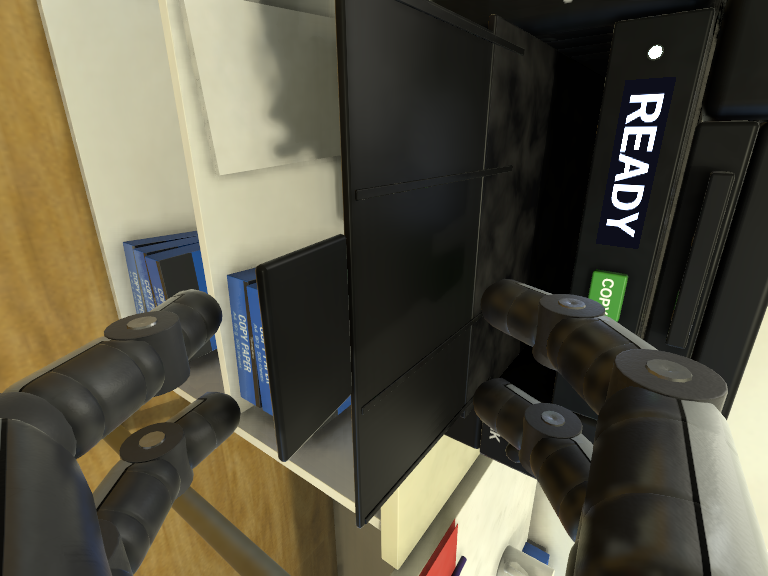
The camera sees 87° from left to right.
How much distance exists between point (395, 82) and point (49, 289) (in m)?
0.846

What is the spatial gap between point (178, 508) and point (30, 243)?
1.705 feet

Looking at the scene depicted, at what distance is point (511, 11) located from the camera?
254mm

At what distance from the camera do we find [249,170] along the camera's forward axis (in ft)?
1.964

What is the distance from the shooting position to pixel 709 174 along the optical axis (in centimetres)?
22.0

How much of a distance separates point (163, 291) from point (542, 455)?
77.0cm

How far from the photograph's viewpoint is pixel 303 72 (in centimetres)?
62.6

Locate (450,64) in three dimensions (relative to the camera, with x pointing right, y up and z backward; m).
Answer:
(0.030, 0.102, -0.184)

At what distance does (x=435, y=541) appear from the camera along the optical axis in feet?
1.637

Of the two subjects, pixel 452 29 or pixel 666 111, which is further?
pixel 666 111

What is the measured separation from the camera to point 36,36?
652 mm

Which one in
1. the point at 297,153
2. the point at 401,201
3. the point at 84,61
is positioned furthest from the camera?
the point at 84,61

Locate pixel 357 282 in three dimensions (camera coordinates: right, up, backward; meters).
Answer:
(-0.011, 0.002, -0.162)

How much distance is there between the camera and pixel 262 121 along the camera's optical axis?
58.6 cm

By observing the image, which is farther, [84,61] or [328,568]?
[328,568]

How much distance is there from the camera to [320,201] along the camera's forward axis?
72.8cm

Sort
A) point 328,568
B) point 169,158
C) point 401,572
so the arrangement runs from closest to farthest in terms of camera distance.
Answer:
point 401,572 → point 169,158 → point 328,568

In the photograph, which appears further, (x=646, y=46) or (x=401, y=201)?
(x=646, y=46)

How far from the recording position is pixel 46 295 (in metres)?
0.732

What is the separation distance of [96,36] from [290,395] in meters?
0.873

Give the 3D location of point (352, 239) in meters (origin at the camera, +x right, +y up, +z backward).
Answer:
(-0.012, 0.018, -0.154)

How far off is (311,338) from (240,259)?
20.53 inches

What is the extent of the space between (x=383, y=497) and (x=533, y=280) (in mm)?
241
